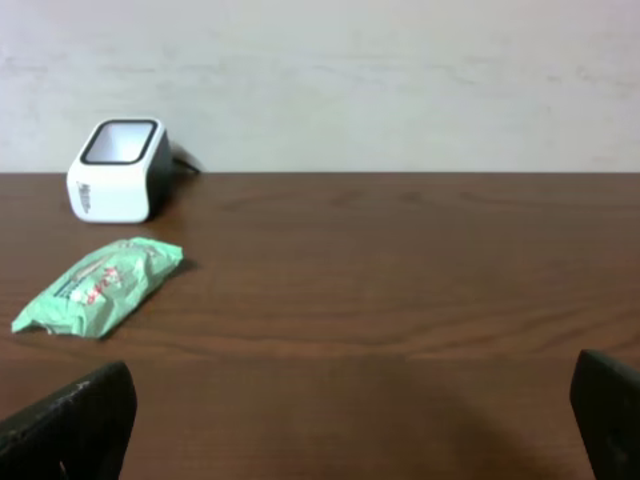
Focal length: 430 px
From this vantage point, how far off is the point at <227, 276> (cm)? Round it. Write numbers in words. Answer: forty-one centimetres
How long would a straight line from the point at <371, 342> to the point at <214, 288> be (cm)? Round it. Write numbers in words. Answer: fifteen centimetres
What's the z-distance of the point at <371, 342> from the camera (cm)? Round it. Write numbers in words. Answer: thirty-three centimetres
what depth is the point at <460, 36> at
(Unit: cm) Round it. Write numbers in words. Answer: fifty-two centimetres
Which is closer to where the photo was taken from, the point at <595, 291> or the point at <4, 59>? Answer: the point at <595, 291>
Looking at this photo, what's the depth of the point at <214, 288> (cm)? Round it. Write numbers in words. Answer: thirty-nine centimetres
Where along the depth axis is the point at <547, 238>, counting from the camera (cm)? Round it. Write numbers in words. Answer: forty-five centimetres
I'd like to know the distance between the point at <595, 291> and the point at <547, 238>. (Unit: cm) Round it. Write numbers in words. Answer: nine centimetres
